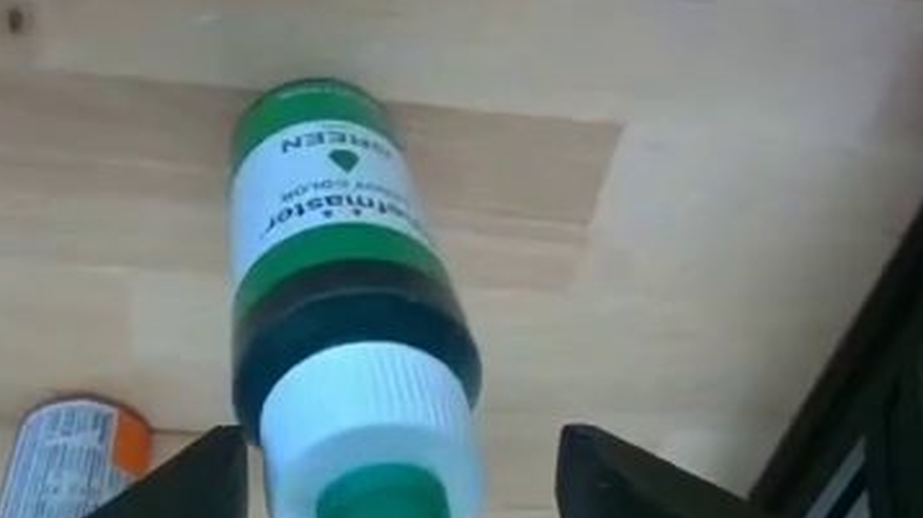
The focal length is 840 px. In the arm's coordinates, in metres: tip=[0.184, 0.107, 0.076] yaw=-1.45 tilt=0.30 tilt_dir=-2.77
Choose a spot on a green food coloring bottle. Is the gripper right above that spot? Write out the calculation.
Green food coloring bottle: pixel (344, 310)
Spot straight below the gripper: (424, 471)
Error right in the image: about -0.010 m
Error up in the image: about 0.018 m
Image right, in the arm's axes = (cos(yaw), sin(yaw)) = (cos(-1.45), sin(-1.45)) = (0.121, -0.993)
Image up, in the arm's axes = (-sin(yaw), cos(yaw)) = (0.993, 0.121)
Move = error right * image right + error up * image up = -0.010 * (0.121, -0.993) + 0.018 * (0.993, 0.121) = (0.017, 0.012) m
Target = tip + move = (0.184, 0.107) + (0.017, 0.012) = (0.201, 0.119) m
Distance to move = sqrt(0.017^2 + 0.012^2) = 0.021 m
Lined up (within 0.02 m)? 0.021 >= 0.02, so no
